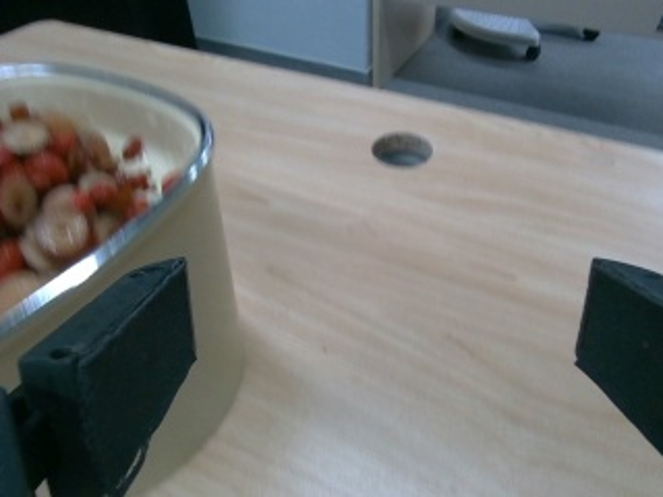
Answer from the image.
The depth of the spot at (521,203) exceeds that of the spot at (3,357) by 20.3 centimeters.
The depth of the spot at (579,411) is 21.3 centimeters.
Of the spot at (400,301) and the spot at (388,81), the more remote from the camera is the spot at (388,81).
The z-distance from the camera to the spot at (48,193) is 16.3 centimeters.
